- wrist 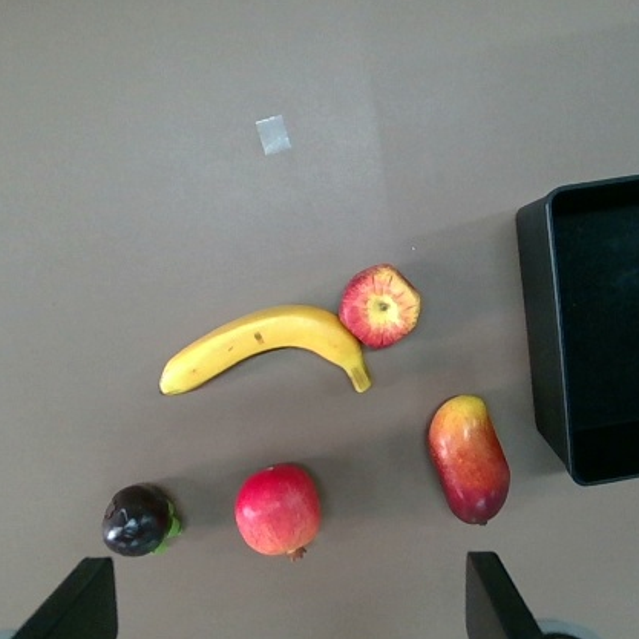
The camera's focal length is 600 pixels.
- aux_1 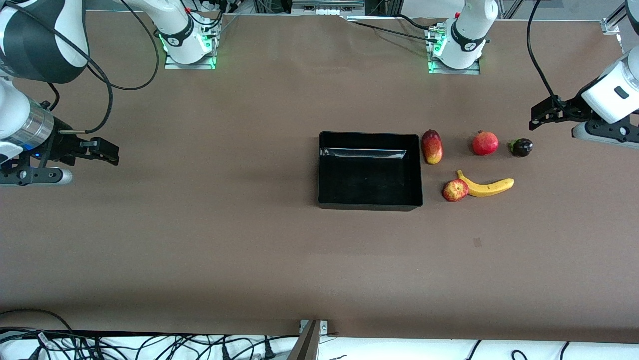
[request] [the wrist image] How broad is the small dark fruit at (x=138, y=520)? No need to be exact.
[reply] about 6 cm
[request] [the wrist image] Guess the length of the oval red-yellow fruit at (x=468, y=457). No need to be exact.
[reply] about 12 cm
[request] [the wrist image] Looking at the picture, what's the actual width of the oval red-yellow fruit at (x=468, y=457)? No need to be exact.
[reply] about 6 cm
